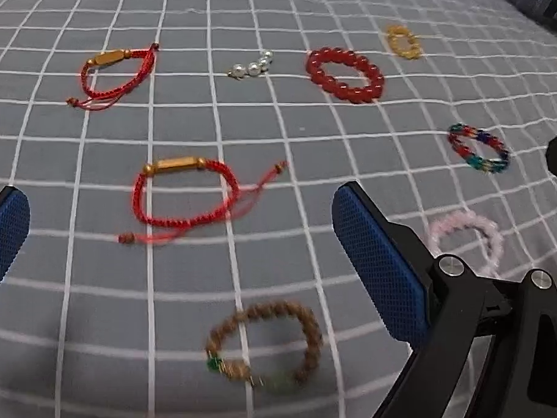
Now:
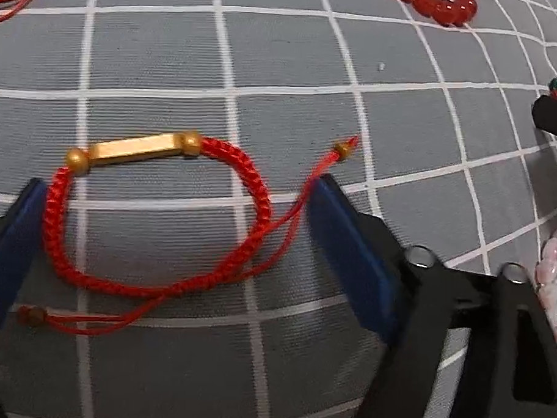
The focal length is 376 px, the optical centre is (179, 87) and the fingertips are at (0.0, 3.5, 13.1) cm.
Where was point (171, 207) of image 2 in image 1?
[192, 191]
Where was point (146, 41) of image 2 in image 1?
[179, 120]
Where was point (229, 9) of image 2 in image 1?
[220, 104]
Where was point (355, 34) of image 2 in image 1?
[288, 113]
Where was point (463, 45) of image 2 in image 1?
[367, 113]
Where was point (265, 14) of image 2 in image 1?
[239, 106]
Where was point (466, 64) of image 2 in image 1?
[366, 124]
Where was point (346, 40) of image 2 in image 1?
[283, 116]
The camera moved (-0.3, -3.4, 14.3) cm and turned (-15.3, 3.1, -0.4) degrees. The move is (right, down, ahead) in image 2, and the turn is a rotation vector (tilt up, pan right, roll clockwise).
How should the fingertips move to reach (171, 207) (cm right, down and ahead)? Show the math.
Same point in image 1: (192, 191)
Lens distortion: small
With the camera's turn undone = (192, 191) rotated by (15.3, -3.1, 0.4) degrees = (171, 88)
Parallax in y = 88 - 207 = -119 px
Pixels from centre = 88 - 87 = 1 px
Depth = (focal length × move down - pixels from centre × move ahead) / parallax = (376 × (-3.4) - 1 × 14.3) / (-119) = (-1278.4 - 14.3) / (-119) = -1292.7 / (-119) = 10.9 cm
Right of the camera ≈ -0.3 cm
Down from the camera ≈ 3.6 cm
From the fingertips = (right, down, depth) - fingertips = (-0.3, 3.6, 10.9) - (0.0, 3.5, 13.1) = (-0.3, 0.1, -2.2) cm
Between the fingers? yes
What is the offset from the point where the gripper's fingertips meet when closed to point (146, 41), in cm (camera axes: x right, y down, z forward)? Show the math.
Same point in image 1: (179, 120)
Lens distortion: small
With the camera's turn undone = (179, 120) rotated by (15.3, -3.1, 0.4) degrees = (159, 19)
Parallax in y = 19 - 41 = -22 px
Pixels from centre = 19 - 87 = -68 px
Depth = (focal length × move down - pixels from centre × move ahead) / parallax = (376 × (-3.4) - (-68) × 14.3) / (-22) = (-1278.4 - (-972.4)) / (-22) = -306 / (-22) = 13.9 cm
Right of the camera = (x - centre x) × depth / focal length = (146 - 179) × 13.9 / 376 = -1.2 cm
Down from the camera = (y - centre y) × depth / focal length = (41 - 87) × 13.9 / 376 = -1.7 cm
From the fingertips = (right, down, depth) - fingertips = (-1.2, -1.7, 13.9) - (0.0, 3.5, 13.1) = (-1.2, -5.2, 0.8) cm
Between the fingers? no
